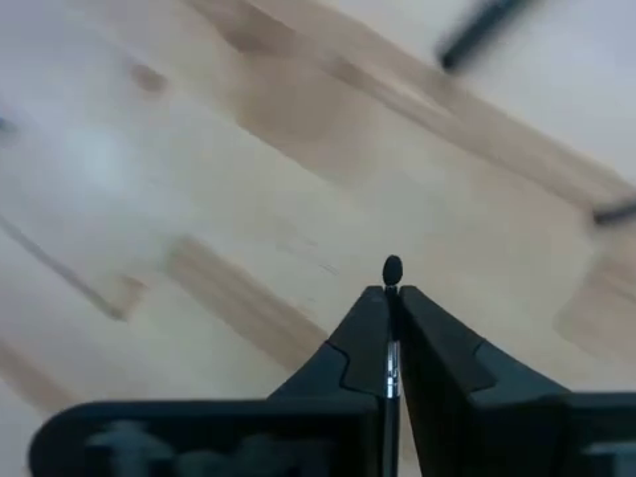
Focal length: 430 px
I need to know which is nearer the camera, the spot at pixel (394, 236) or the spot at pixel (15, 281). The spot at pixel (394, 236) is nearer.
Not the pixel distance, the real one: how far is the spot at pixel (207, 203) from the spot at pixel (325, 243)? It comes to 5.0 cm.
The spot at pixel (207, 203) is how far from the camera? Estimated at 17.4 cm.
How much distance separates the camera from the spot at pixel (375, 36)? Looks like 16.7 cm.
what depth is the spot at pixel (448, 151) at 15.5 cm.
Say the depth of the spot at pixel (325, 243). About 16.2 cm from the camera.
